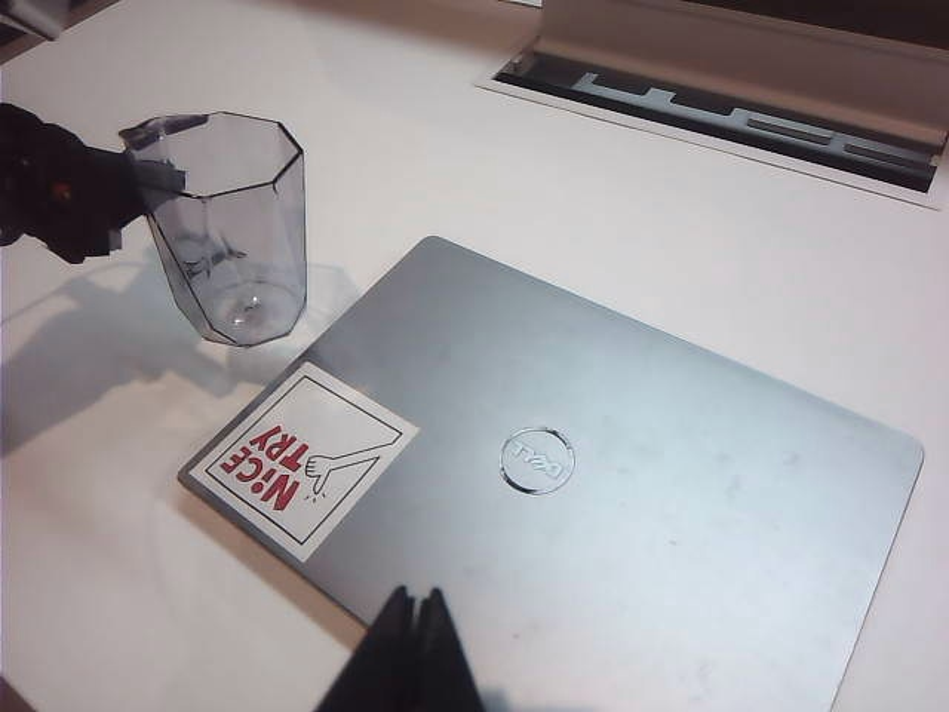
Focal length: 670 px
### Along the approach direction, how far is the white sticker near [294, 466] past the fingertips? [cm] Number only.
21.7

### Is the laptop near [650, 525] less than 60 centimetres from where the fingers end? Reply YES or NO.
YES.

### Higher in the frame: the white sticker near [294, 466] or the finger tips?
The white sticker near [294, 466].

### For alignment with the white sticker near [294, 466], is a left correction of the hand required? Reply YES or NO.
YES.

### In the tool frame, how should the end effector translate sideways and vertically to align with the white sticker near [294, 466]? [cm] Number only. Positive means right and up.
(-9.8, -16.2)

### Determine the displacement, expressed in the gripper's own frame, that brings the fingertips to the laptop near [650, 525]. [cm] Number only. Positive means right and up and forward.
(8.7, -16.1, 17.6)

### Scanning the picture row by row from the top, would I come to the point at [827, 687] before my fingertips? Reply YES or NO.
NO.

